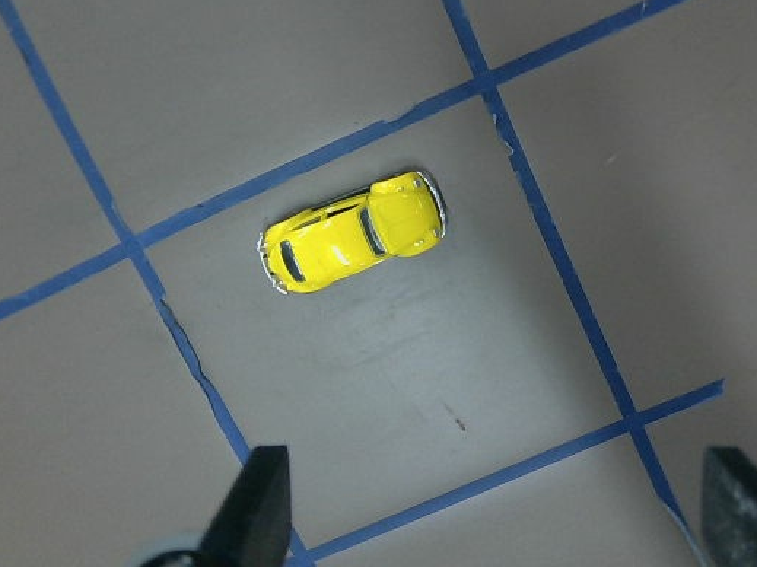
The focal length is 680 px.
| the yellow beetle car lateral offset from the gripper axis (cm) | 8 left |
| forward reach from the fingertips to the yellow beetle car (cm) | 22 |
